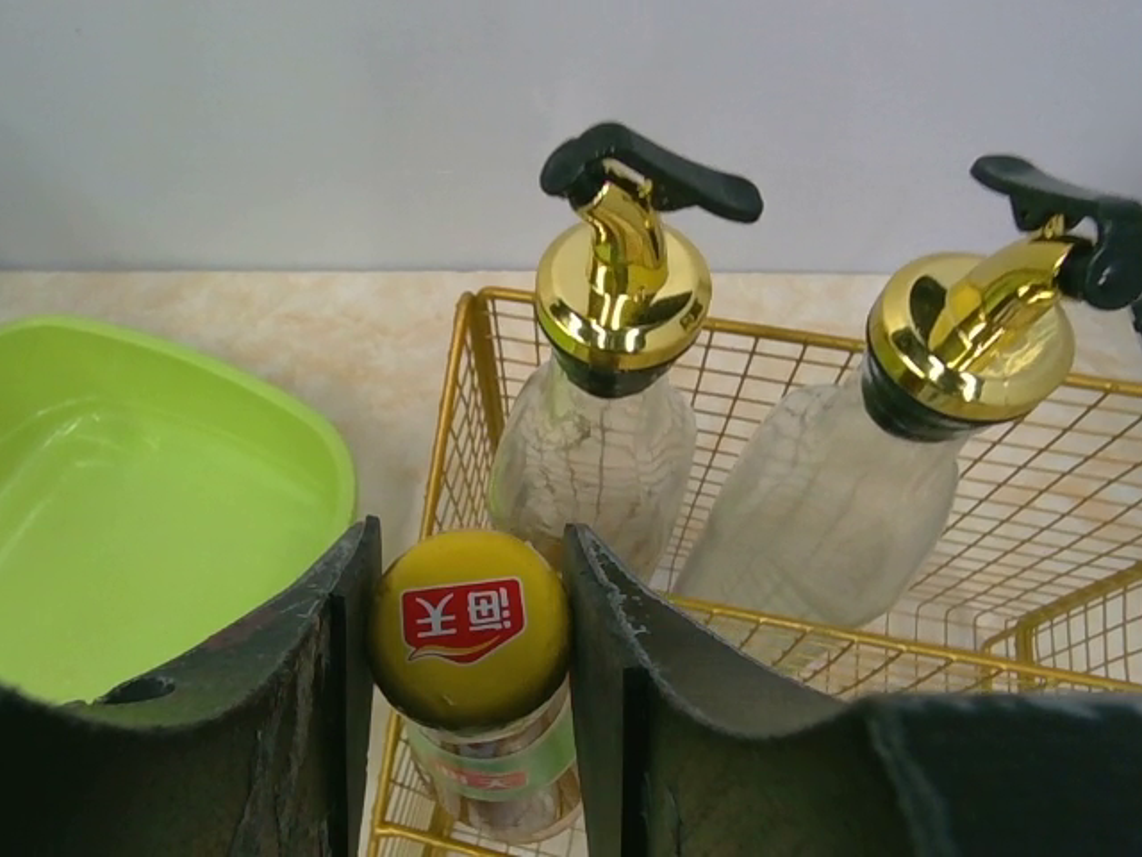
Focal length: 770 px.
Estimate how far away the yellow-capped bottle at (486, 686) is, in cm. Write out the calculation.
Actual size: about 2.7 cm
Edge pixels: (384, 693), (564, 682)
Size in pixels = sqrt((564 - 384)^2 + (693 - 682)^2) = 180 px
Depth = focal length * actual size / size in pixels = 770 * 2.7 / 180 = 11.6 cm
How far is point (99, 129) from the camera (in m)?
0.460
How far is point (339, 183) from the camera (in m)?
0.483
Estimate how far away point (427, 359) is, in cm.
51.0
